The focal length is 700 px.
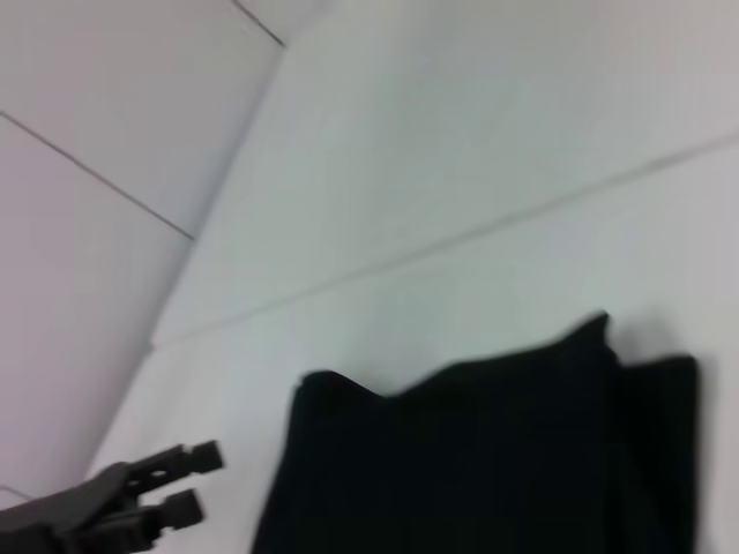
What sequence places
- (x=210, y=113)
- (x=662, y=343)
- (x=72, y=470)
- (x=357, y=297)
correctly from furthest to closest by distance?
(x=210, y=113) > (x=72, y=470) > (x=357, y=297) > (x=662, y=343)

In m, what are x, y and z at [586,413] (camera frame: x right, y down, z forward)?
(0.096, 0.061, 0.323)

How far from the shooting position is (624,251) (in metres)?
0.384

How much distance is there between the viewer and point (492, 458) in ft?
1.134

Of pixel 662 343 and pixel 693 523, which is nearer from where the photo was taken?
pixel 693 523

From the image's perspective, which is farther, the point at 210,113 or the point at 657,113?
the point at 210,113

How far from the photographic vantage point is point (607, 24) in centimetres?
50.8

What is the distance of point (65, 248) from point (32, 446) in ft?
0.784

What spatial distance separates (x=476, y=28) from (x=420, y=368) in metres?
0.368

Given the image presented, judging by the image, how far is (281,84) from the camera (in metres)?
1.063

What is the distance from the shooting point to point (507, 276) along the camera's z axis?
44.5 centimetres

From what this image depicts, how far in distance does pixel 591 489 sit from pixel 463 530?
0.067 m

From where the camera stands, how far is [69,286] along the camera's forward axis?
873mm

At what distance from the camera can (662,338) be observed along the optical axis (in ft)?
1.108

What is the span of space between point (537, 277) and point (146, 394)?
54.1cm

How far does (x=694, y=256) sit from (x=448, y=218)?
212mm

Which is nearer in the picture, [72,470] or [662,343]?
[662,343]

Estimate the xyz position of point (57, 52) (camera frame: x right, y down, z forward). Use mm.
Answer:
(-405, -289, 897)

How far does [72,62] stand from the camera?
909mm

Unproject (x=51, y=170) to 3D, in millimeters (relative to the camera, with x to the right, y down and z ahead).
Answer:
(-403, -136, 876)

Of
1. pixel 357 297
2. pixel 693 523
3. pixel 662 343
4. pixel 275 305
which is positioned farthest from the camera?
pixel 275 305

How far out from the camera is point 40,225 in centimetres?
86.0

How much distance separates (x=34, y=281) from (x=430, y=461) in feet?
2.140
